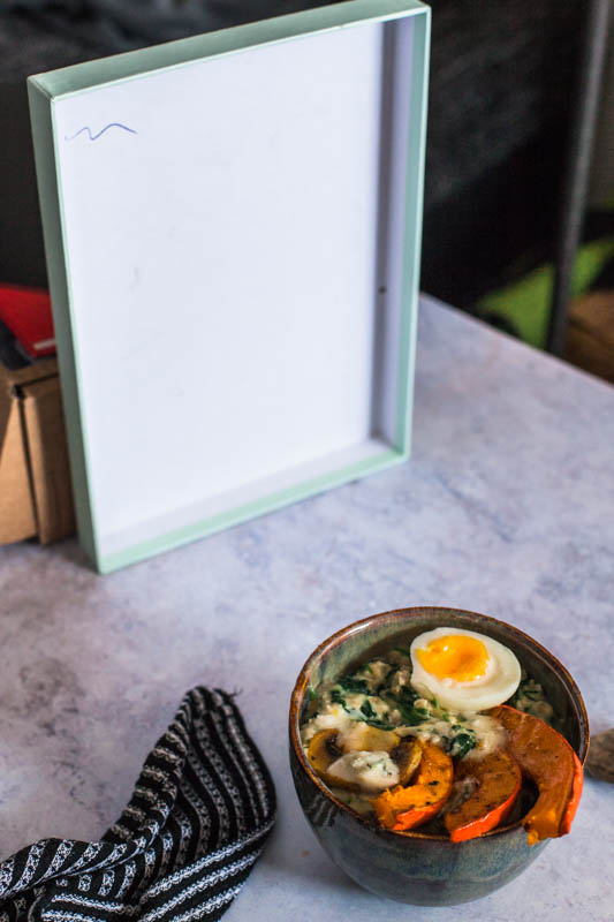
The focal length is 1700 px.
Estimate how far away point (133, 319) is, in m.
0.958
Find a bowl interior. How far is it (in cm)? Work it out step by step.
Position in the image: (429, 619)
Opposite edges: (318, 649), (571, 679)
Size in pixels = √((571 - 318)² + (679 - 649)²) = 255 px
True size ≈ 12.8 cm
Depth = focal length · true size / size in pixels = 1700 · 12.8 / 255 = 85.3 cm
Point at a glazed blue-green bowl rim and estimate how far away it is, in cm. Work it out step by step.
Position in the image: (404, 617)
Opposite edges: (289, 716), (580, 693)
Size in pixels = √((580 - 289)² + (716 - 693)²) = 292 px
True size ≈ 14.3 cm
Depth = focal length · true size / size in pixels = 1700 · 14.3 / 292 = 83.3 cm
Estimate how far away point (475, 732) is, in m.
0.811
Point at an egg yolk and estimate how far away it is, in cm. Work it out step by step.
Position in the image: (455, 658)
Opposite edges: (417, 655), (487, 660)
Size in pixels = √((487 - 417)² + (660 - 655)²) = 70 px
True size ≈ 3.5 cm
Depth = focal length · true size / size in pixels = 1700 · 3.5 / 70 = 85.0 cm
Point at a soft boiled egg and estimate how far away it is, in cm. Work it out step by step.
Position in the image: (463, 670)
Opposite edges: (411, 656), (517, 684)
Size in pixels = √((517 - 411)² + (684 - 656)²) = 110 px
True size ≈ 5.4 cm
Depth = focal length · true size / size in pixels = 1700 · 5.4 / 110 = 83.5 cm
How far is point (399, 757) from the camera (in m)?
0.799
